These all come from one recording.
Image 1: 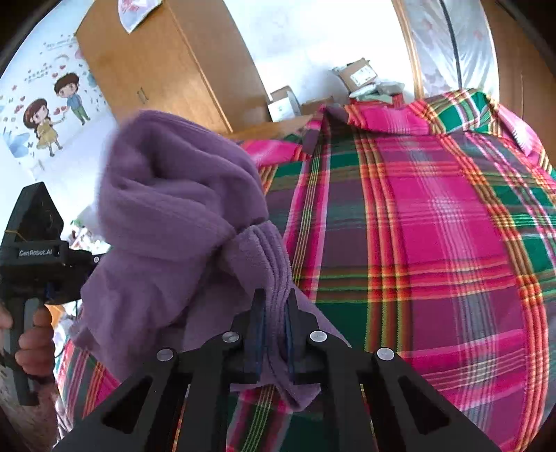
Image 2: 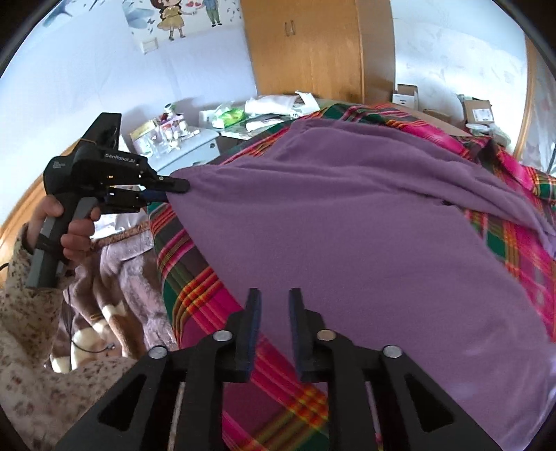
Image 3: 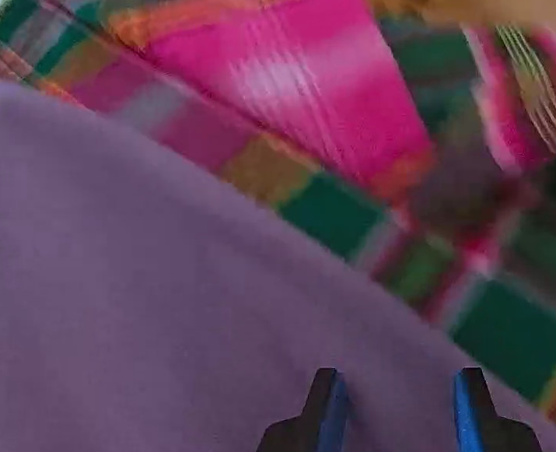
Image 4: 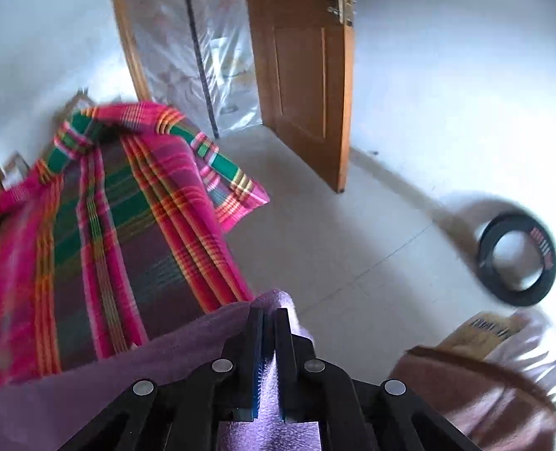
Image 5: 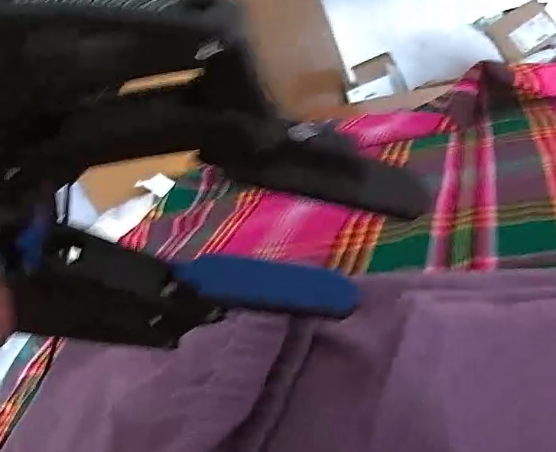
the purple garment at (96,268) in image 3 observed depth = 6 inches.
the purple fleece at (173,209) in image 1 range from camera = 4 inches.
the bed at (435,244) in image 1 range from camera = 5 inches.
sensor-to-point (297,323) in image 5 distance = 8 inches.
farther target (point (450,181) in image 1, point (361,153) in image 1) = Point (361,153) in image 1.
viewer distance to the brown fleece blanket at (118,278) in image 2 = 21 inches.
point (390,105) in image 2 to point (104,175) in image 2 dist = 28 inches.
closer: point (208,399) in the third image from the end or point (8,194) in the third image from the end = Point (208,399) in the third image from the end.
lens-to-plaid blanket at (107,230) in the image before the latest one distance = 8 inches.
